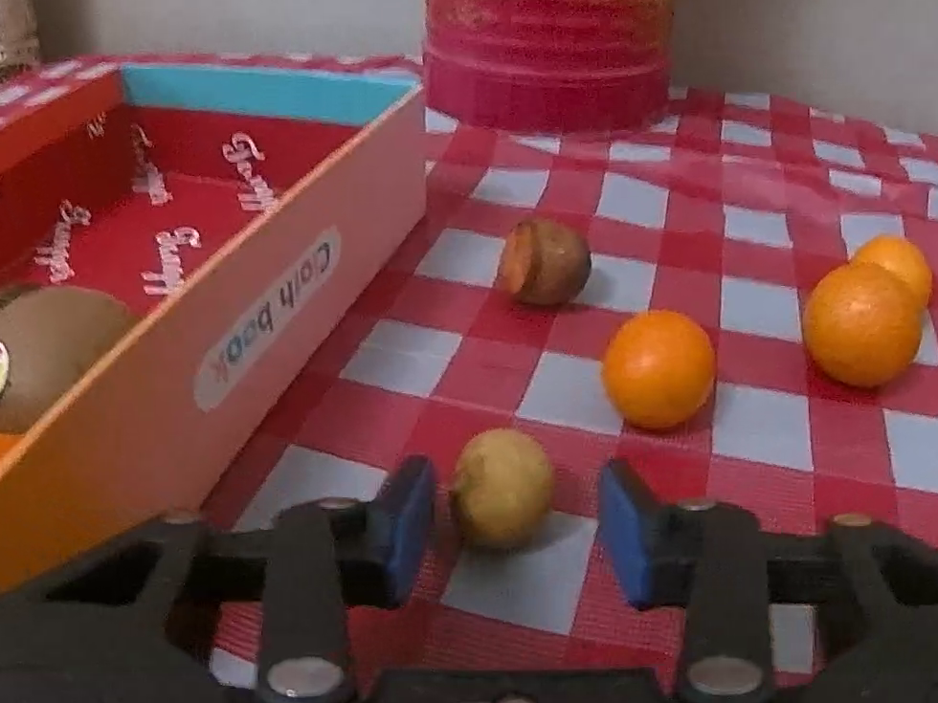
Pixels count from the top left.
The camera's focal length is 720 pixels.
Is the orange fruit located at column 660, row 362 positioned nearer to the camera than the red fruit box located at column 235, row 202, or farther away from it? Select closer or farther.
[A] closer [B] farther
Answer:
A
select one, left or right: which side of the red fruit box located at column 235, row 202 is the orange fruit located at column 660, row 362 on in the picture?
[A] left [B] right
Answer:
B
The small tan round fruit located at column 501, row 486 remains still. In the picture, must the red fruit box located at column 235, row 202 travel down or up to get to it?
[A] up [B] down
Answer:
B
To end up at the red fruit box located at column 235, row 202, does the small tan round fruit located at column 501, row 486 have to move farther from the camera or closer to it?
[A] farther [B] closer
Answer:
A
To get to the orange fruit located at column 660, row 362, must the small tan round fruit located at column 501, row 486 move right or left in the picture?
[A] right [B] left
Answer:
A
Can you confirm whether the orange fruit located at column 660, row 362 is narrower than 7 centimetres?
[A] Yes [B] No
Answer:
A
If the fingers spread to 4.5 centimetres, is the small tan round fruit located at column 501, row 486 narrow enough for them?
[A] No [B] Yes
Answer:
B
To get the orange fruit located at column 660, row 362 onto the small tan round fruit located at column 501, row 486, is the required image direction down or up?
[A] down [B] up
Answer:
A
